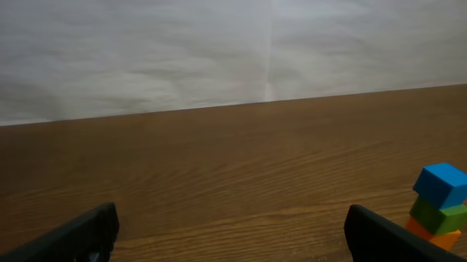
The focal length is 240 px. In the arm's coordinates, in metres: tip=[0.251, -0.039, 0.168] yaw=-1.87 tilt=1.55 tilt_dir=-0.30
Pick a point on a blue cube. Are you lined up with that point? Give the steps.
Blue cube: pixel (440, 186)
Where the gripper would land, going straight down: below the picture
Error right in the picture ~ 0.178 m
Error up in the picture ~ 0.101 m
Picture right, in the arm's axes = (cos(yaw), sin(yaw)) = (cos(-1.87), sin(-1.87)) = (-0.295, -0.956)
Picture up, in the arm's axes = (-sin(yaw), cos(yaw)) = (0.956, -0.295)
Move = error right * picture right + error up * picture up = 0.178 * (-0.295, -0.956) + 0.101 * (0.956, -0.295) = (0.044, -0.200) m
Goal = tip + move = (0.251, -0.039) + (0.044, -0.200) = (0.295, -0.239) m
Length of the move = sqrt(0.044**2 + (-0.200)**2) = 0.205 m
Lined up (within 0.02 m)? 0.205 >= 0.02, so no
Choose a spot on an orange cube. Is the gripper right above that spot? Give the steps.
Orange cube: pixel (445, 240)
Where the gripper would land, going straight down: below the picture
Error right in the picture ~ 0.197 m
Error up in the picture ~ 0.091 m
Picture right, in the arm's axes = (cos(yaw), sin(yaw)) = (cos(-1.87), sin(-1.87)) = (-0.295, -0.956)
Picture up, in the arm's axes = (-sin(yaw), cos(yaw)) = (0.956, -0.295)
Move = error right * picture right + error up * picture up = 0.197 * (-0.295, -0.956) + 0.091 * (0.956, -0.295) = (0.029, -0.215) m
Goal = tip + move = (0.251, -0.039) + (0.029, -0.215) = (0.280, -0.254) m
Length of the move = sqrt(0.029**2 + (-0.215)**2) = 0.217 m
Lined up (within 0.02 m)? 0.217 >= 0.02, so no
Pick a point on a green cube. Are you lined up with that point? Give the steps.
Green cube: pixel (441, 221)
Where the gripper would land, going straight down: below the picture
Error right in the picture ~ 0.182 m
Error up in the picture ~ 0.089 m
Picture right, in the arm's axes = (cos(yaw), sin(yaw)) = (cos(-1.87), sin(-1.87)) = (-0.295, -0.956)
Picture up, in the arm's axes = (-sin(yaw), cos(yaw)) = (0.956, -0.295)
Move = error right * picture right + error up * picture up = 0.182 * (-0.295, -0.956) + 0.089 * (0.956, -0.295) = (0.031, -0.200) m
Goal = tip + move = (0.251, -0.039) + (0.031, -0.200) = (0.282, -0.239) m
Length of the move = sqrt(0.031**2 + (-0.200)**2) = 0.202 m
Lined up (within 0.02 m)? 0.202 >= 0.02, so no
